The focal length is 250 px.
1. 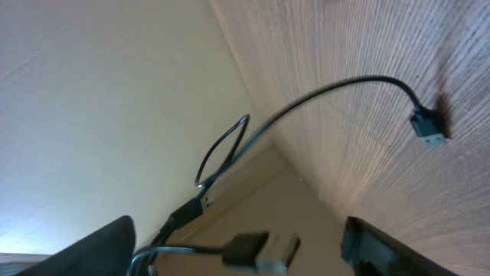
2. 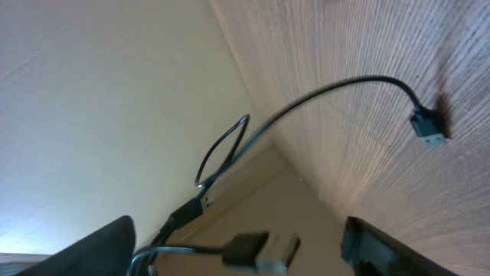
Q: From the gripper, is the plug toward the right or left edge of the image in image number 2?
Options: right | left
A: right
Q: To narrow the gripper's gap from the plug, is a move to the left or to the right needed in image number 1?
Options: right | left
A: right
